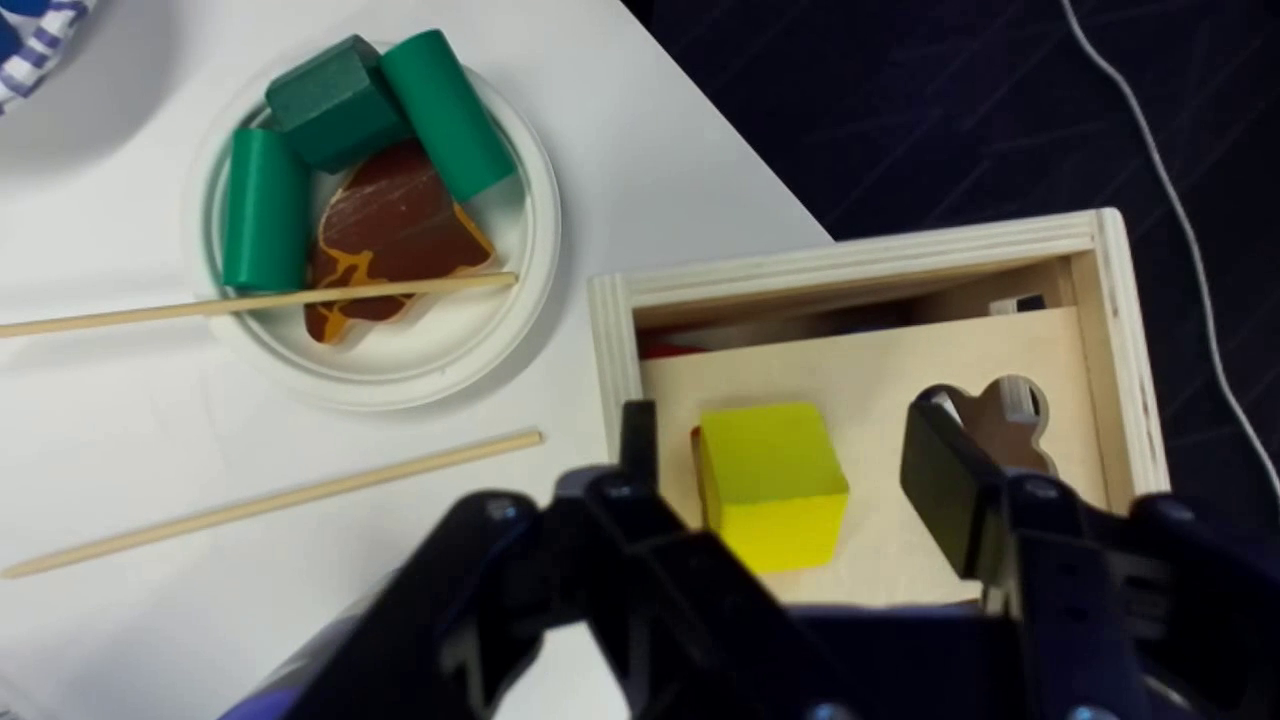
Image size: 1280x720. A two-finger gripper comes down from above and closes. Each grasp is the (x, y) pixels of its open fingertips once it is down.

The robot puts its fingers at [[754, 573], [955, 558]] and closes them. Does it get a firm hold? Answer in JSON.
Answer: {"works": false, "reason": "slips"}

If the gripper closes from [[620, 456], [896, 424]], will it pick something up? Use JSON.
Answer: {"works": true}

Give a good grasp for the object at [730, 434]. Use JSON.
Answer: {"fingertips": [[666, 502], [864, 482]]}

